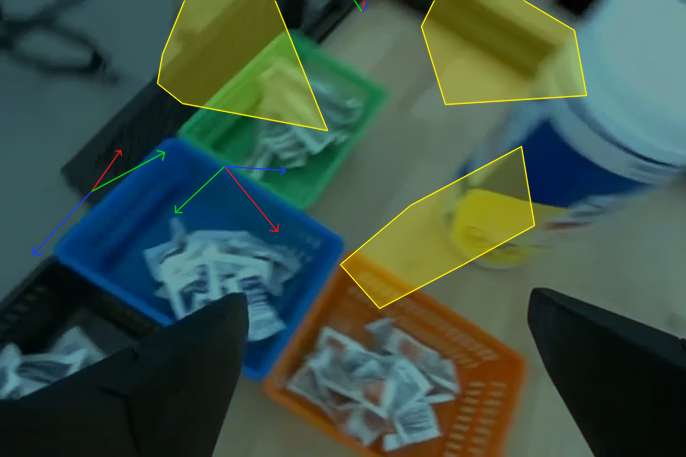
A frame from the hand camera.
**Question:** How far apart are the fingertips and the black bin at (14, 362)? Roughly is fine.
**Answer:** approximately 243 mm

